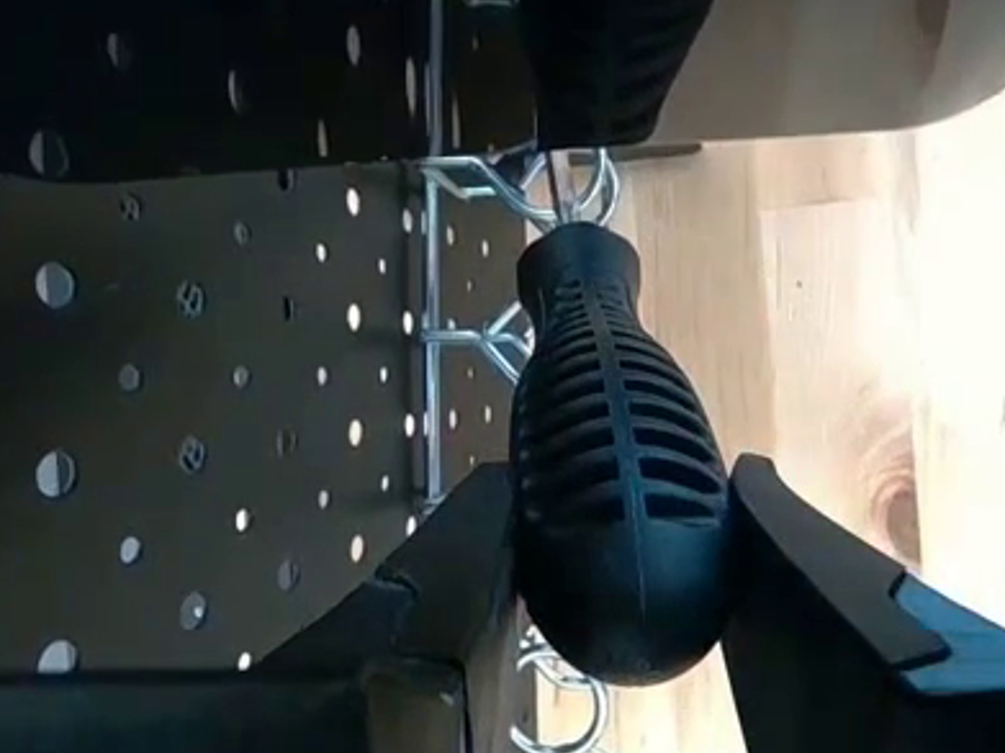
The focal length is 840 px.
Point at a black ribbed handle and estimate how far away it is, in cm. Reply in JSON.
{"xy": [615, 458], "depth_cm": 9.2}
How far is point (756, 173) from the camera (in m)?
0.292
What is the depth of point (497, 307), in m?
0.253
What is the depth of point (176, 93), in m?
0.132
